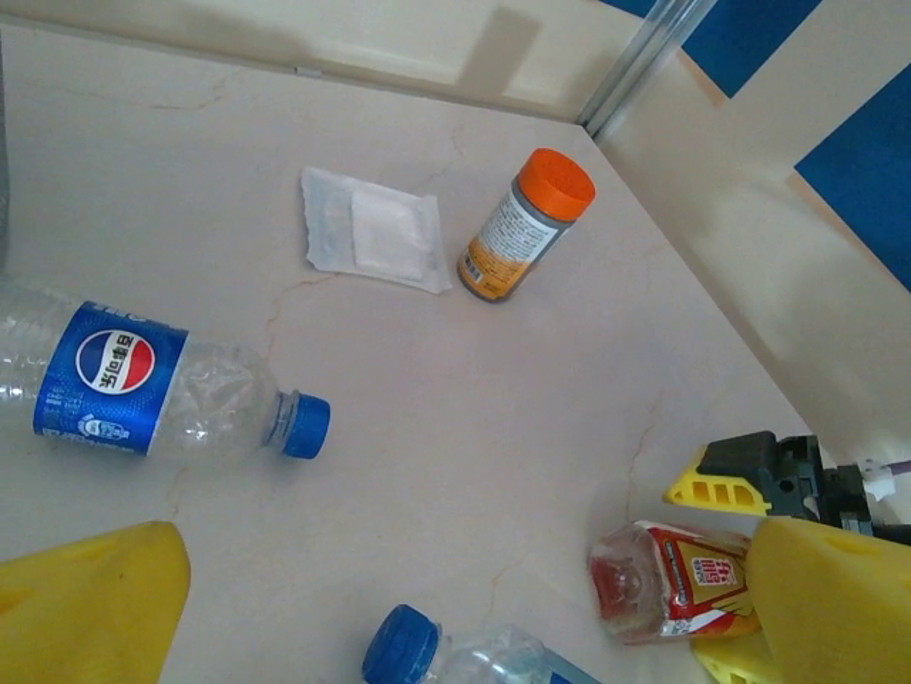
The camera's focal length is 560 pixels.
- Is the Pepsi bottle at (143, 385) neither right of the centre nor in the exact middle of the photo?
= yes
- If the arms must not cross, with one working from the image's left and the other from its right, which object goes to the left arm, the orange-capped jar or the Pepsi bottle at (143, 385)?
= the Pepsi bottle
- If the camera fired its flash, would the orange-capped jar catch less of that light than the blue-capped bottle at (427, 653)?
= yes
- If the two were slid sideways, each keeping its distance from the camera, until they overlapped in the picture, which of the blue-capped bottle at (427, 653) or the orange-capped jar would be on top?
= the blue-capped bottle
